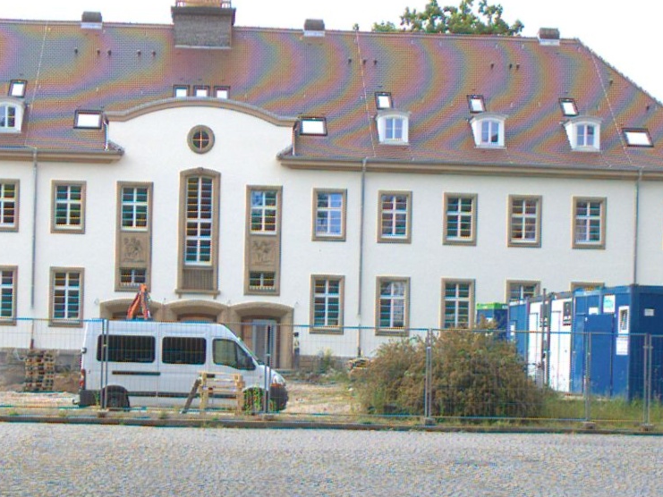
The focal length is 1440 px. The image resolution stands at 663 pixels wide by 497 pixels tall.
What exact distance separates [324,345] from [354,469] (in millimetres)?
47086

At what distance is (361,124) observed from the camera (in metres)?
67.8

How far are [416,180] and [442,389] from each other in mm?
34448

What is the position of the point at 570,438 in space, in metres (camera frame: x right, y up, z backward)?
(4.29, -3.26, -26.12)

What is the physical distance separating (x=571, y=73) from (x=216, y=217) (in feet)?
65.0

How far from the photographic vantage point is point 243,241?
65.1 metres

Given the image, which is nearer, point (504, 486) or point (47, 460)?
point (504, 486)

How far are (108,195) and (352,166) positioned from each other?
1105 centimetres

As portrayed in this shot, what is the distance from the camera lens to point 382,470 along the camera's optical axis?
1832cm

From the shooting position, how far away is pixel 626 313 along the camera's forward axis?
35.7 metres

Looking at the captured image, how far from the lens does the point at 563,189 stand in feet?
219

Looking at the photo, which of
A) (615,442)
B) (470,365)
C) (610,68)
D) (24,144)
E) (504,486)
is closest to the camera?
(504,486)

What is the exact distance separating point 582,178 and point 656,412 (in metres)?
34.1

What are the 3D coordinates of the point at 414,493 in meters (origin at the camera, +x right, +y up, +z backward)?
(0.90, -2.52, -15.51)

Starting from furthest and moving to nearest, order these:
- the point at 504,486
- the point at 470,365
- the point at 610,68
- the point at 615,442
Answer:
the point at 610,68 > the point at 470,365 > the point at 615,442 > the point at 504,486

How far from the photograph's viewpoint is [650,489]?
55.5 ft

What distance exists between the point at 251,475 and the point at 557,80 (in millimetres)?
57468

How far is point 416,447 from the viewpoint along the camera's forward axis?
72.9 ft

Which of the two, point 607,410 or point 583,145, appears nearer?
point 607,410

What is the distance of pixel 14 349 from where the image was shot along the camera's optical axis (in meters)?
63.9

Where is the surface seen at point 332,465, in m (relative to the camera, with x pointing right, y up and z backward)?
(0.02, -2.72, -18.93)

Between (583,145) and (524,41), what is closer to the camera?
(583,145)

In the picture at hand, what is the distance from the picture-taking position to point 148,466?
17.9m
